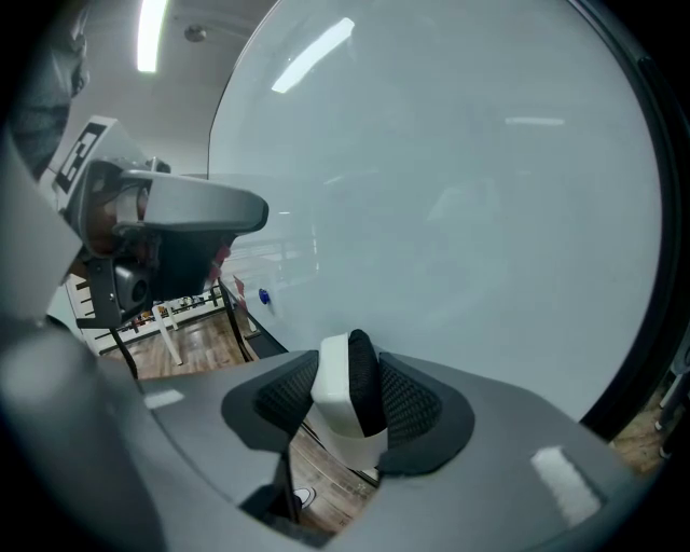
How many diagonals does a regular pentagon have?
A regular pentagon has five diagonals.
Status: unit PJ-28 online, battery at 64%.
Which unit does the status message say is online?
The status message says unit PJ-28 is online.
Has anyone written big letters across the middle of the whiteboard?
No, the middle of the whiteboard has no big letters on it.
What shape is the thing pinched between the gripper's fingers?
A rounded rectangular block
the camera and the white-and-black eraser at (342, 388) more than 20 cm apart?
No
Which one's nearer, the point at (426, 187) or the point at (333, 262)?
The point at (426, 187)
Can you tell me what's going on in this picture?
A robotic gripper holds a white-and-black eraser in front of a large whiteboard, with another grey gripper-like device on the left and a wood-look floor below.
